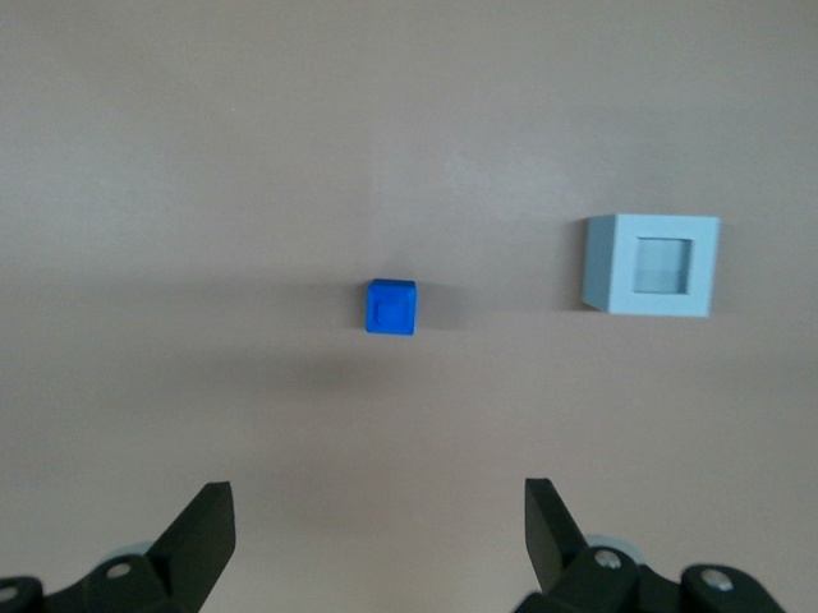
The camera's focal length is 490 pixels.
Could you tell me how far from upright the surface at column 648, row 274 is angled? 88 deg.
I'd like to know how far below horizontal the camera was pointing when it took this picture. 81 deg.
